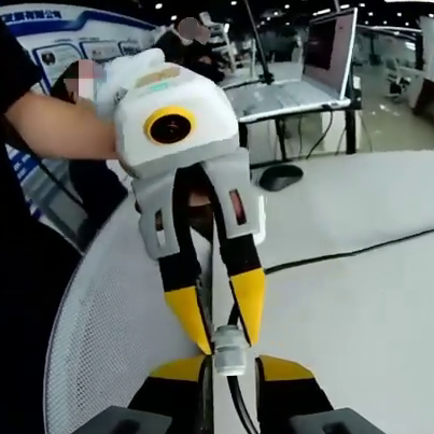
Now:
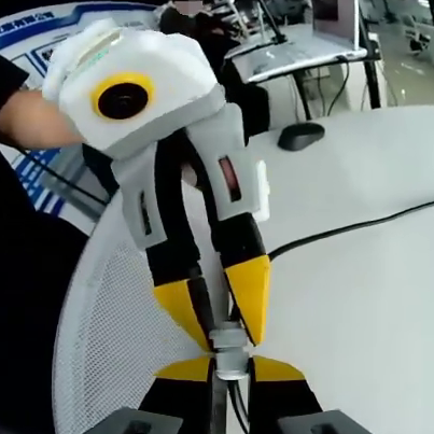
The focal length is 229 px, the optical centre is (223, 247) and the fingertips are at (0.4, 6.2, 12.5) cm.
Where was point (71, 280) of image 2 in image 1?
[68, 285]
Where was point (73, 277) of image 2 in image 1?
[70, 284]
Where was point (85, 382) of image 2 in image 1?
[76, 383]
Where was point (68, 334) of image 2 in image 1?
[62, 336]
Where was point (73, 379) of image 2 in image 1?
[66, 379]
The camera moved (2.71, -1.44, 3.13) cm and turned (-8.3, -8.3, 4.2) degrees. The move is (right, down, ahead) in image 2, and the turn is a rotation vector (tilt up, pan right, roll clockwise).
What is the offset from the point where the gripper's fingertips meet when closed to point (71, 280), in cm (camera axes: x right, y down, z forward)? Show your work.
Same point in image 1: (68, 285)
Lens distortion: noticeable, but triangulation still works here
Without the rotation = (68, 285) rotated by (8.3, 8.3, -4.2) degrees = (116, 259)
Disparity in x = 116 − 71 = 45 px
Pixels from centre = 116 − 223 = -107 px
Depth = (focal length × move right − pixels from centre × move ahead) ÷ disparity = (229 × 2.71 − (-107) × 3.13) ÷ 45 = (620.59 − (-334.91)) ÷ 45 = 955.5 ÷ 45 = 21.2 cm
Right of the camera ≈ -17.0 cm
Down from the camera ≈ 3.7 cm
From the fingertips = (right, down, depth) − fingertips = (-17.0, 3.7, 21.2) − (0.4, 6.2, 12.5) = (-17.4, -2.5, 8.7) cm
Between the fingers? no
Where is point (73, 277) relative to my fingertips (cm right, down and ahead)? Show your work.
Same point in image 1: (70, 284)
Lens distortion: noticeable, but triangulation still works here
Without the rotation = (70, 284) rotated by (8.3, 8.3, -4.2) degrees = (117, 258)
Disparity in x = 117 − 73 = 44 px
Pixels from centre = 117 − 223 = -106 px
Depth = (focal length × move right − pixels from centre × move ahead) ÷ disparity = (229 × 2.71 − (-106) × 3.13) ÷ 44 = (620.59 − (-331.78)) ÷ 44 = 952.37 ÷ 44 = 21.6 cm
Right of the camera ≈ -16.9 cm
Down from the camera ≈ 3.4 cm
From the fingertips = (right, down, depth) − fingertips = (-16.9, 3.4, 21.6) − (0.4, 6.2, 12.5) = (-17.3, -2.8, 9.1) cm
Between the fingers? no
